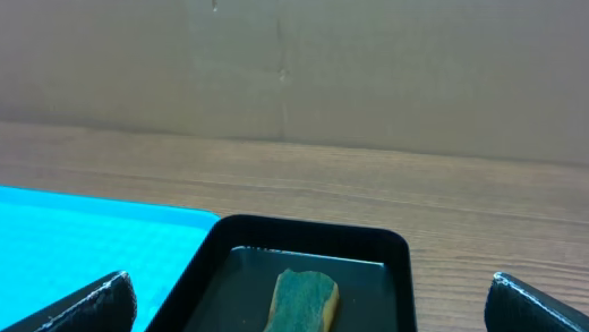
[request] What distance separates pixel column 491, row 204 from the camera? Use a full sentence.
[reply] Along the camera's viewing axis, pixel column 491, row 204 is 18.2in out.
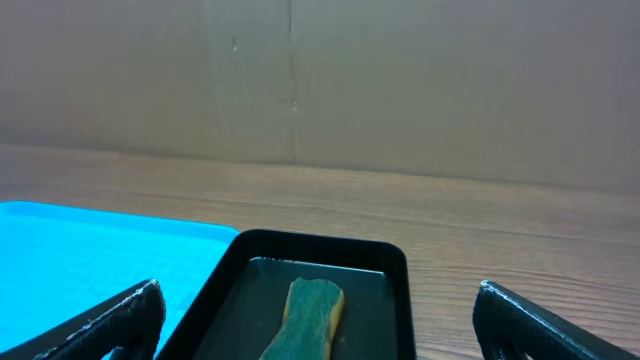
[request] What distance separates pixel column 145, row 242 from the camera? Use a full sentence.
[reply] Along the camera's viewing axis, pixel column 145, row 242 is 16.2in out.
